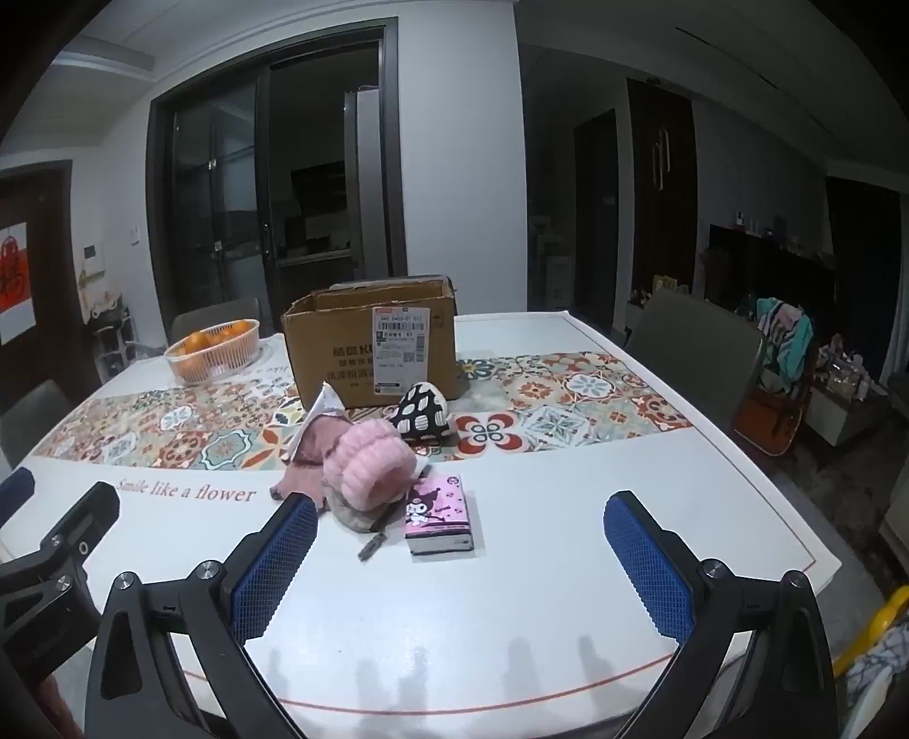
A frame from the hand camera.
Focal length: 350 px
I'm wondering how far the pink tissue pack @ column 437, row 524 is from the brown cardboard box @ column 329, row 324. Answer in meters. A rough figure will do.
0.29 meters.
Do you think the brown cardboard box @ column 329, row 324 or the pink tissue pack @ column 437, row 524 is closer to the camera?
The pink tissue pack.
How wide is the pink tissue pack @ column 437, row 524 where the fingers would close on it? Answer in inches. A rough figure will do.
2 inches.
